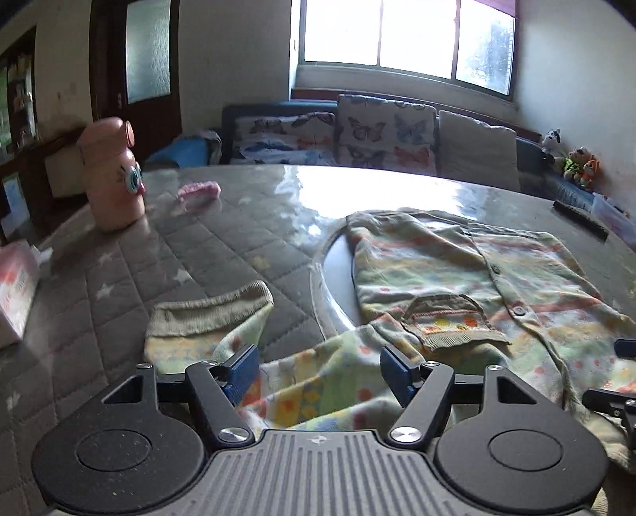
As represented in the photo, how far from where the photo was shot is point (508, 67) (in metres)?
1.887

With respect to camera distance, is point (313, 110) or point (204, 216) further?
point (313, 110)

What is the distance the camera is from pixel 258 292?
0.240 m

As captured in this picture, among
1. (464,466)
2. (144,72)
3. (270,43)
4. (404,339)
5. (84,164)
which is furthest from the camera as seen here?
(144,72)

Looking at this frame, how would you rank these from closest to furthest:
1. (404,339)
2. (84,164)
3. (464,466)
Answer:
1. (464,466)
2. (404,339)
3. (84,164)

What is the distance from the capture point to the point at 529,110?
1.849 meters

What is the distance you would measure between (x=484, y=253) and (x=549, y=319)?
0.116 metres

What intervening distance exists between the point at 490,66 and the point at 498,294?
119.25 inches

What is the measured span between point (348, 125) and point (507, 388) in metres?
1.755

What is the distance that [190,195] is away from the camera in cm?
39.7

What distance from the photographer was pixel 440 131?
5.130ft

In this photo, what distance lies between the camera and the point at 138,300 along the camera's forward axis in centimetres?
22.9

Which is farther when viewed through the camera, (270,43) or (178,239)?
(270,43)

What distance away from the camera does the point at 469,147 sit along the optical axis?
155.0 centimetres

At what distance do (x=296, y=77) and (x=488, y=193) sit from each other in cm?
219.9

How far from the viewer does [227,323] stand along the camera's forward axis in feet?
0.707

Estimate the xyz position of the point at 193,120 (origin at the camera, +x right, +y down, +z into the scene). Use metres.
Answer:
(-0.884, -1.106, 1.707)

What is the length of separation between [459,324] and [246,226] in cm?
25.6

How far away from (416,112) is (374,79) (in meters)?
0.873

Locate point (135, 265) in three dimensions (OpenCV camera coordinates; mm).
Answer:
(-198, -14, 271)

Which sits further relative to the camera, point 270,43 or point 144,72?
point 144,72

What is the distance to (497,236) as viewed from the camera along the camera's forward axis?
0.355 m

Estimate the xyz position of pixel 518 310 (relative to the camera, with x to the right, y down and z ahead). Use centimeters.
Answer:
(18.7, 3.0, 23.2)
